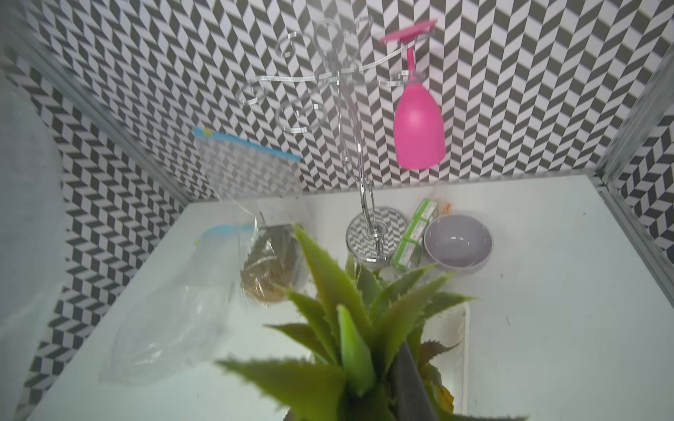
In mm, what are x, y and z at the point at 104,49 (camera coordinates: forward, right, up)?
(490, -507, 324)

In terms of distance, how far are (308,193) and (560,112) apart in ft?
1.966

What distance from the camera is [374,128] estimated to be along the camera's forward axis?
0.542 m

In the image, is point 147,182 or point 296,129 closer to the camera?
point 296,129

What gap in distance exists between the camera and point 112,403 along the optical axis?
41.9 cm

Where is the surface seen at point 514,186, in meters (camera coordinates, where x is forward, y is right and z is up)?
(0.536, 0.375, 0.065)

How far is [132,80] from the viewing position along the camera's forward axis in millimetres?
532

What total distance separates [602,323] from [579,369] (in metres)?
0.083

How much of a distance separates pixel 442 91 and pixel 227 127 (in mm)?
505

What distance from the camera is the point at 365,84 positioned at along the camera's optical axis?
47.6cm

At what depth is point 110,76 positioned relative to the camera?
534mm

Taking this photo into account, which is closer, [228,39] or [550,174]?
[228,39]

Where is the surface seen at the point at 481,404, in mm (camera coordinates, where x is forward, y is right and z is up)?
(324, 182, -241)

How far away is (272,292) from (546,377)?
0.455 metres

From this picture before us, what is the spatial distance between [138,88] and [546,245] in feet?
3.029

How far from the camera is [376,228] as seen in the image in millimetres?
504

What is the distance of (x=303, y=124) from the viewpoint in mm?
557

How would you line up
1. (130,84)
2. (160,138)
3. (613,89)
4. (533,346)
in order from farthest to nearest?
(160,138)
(130,84)
(613,89)
(533,346)

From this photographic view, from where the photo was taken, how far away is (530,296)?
1.308ft

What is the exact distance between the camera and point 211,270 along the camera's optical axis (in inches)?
21.82

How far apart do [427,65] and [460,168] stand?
248 mm

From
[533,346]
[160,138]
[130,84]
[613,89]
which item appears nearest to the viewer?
[533,346]

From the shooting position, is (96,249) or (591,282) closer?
(591,282)
